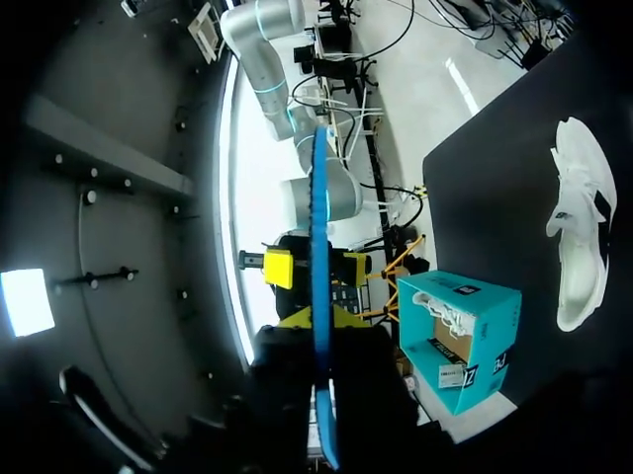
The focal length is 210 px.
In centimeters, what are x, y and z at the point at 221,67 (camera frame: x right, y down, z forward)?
(-203.1, -333.9, 284.5)

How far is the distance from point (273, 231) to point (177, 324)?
211.4 cm

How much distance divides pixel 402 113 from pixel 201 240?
3.296 metres

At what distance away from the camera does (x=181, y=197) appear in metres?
2.694

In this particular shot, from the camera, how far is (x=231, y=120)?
300.6 cm

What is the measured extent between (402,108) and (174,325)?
4.166m

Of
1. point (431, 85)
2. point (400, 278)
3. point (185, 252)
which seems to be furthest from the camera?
point (185, 252)

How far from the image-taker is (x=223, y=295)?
2791mm

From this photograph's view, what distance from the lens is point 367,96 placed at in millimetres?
2971

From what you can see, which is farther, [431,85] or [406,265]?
[406,265]

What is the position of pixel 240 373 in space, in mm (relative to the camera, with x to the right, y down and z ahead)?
(-1428, 2512, 2860)

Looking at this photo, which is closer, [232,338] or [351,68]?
[351,68]

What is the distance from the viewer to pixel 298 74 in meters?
3.008

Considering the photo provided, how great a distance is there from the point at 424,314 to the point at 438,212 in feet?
1.207

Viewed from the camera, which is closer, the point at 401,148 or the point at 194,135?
the point at 401,148

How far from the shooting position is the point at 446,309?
0.442 m

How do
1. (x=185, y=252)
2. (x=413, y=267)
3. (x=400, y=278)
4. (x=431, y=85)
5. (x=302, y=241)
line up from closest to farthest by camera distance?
(x=302, y=241), (x=400, y=278), (x=431, y=85), (x=413, y=267), (x=185, y=252)

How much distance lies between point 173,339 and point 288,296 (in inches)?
124.12

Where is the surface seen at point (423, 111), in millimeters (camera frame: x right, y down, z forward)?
(993, -1178, 1593)

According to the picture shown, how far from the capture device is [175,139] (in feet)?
8.485

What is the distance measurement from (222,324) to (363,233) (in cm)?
270.8

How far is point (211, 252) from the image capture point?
2.837 metres

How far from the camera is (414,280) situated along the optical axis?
1.895ft
